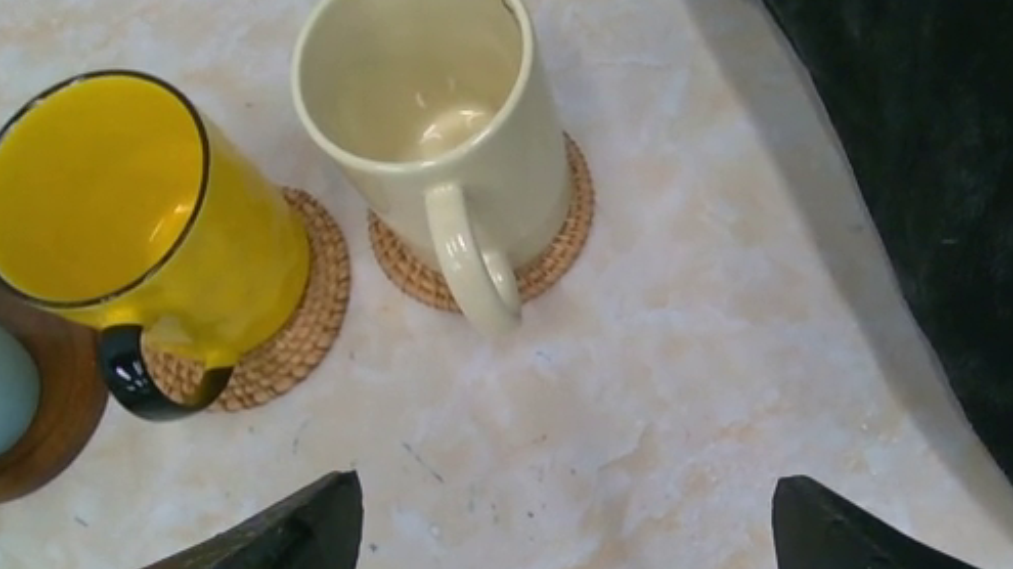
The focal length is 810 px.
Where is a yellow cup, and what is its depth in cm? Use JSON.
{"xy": [121, 213], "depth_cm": 32.5}
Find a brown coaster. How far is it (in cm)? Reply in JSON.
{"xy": [416, 277], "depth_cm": 34.1}
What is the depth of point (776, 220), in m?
0.333
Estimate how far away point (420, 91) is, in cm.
31.5
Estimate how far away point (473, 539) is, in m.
0.317
